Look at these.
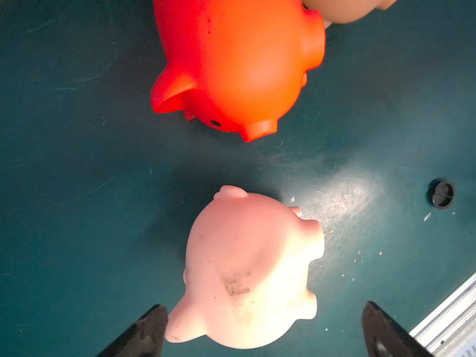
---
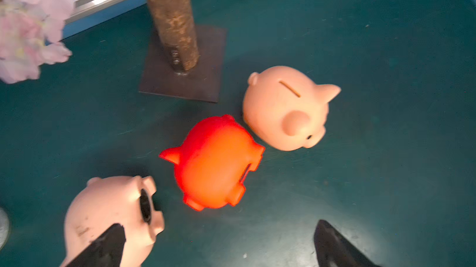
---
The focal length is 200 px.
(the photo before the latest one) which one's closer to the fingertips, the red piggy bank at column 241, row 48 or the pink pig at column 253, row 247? the pink pig
